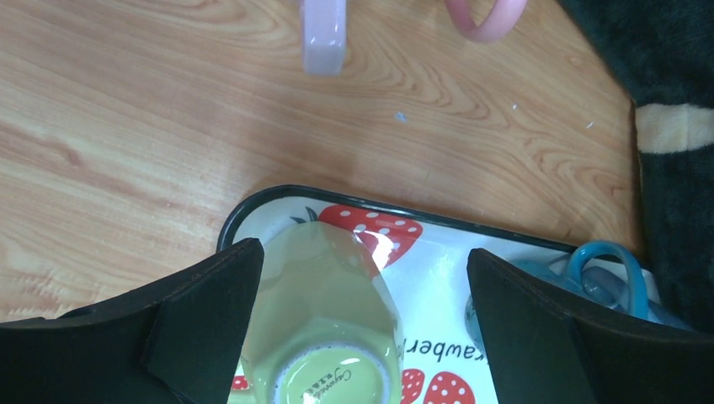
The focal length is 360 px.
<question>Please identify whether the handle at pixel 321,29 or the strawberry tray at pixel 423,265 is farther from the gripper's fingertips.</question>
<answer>the strawberry tray</answer>
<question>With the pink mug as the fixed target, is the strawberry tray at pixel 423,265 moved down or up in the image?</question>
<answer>up</answer>
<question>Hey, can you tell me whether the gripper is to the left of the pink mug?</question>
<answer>yes</answer>
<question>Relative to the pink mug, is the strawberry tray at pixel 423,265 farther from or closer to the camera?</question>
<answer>farther</answer>
